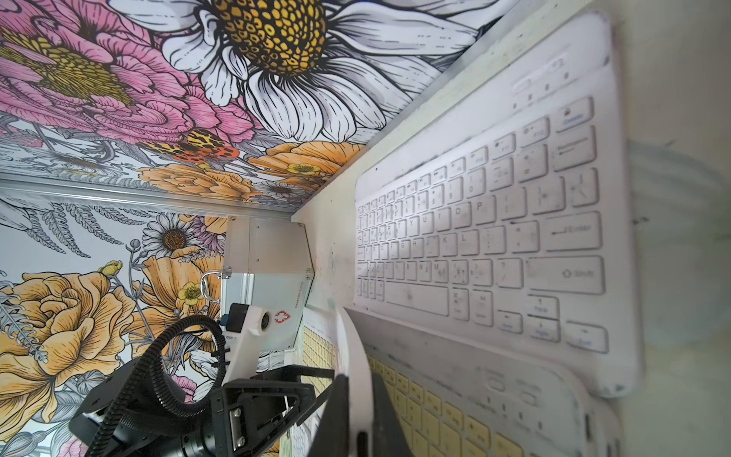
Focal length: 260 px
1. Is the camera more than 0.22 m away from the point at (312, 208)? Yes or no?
Yes.
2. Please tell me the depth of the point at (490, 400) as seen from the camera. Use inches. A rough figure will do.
Approx. 5 in.
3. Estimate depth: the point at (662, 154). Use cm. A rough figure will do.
Approx. 9 cm.
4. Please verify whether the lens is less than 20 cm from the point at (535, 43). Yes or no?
Yes.
